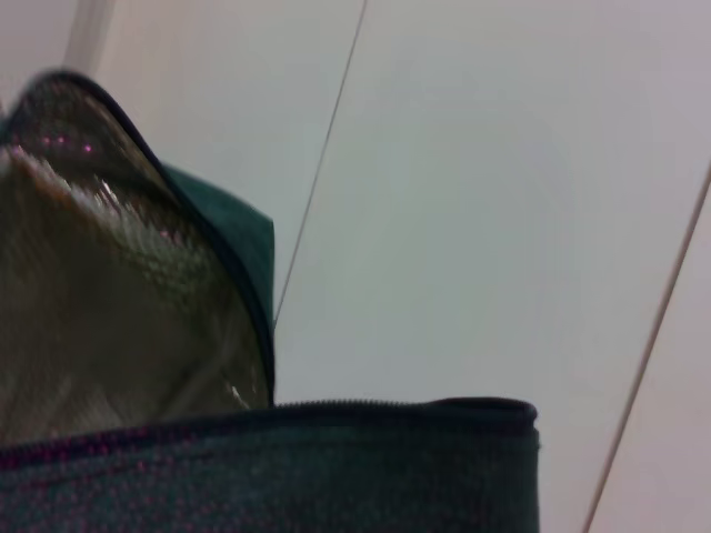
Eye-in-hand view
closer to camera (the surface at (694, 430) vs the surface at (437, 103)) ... surface at (694, 430)
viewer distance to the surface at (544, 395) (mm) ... 439
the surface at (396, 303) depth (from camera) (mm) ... 528
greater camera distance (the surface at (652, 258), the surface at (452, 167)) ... surface at (452, 167)
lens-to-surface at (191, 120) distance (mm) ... 771
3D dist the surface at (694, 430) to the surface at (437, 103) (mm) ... 286
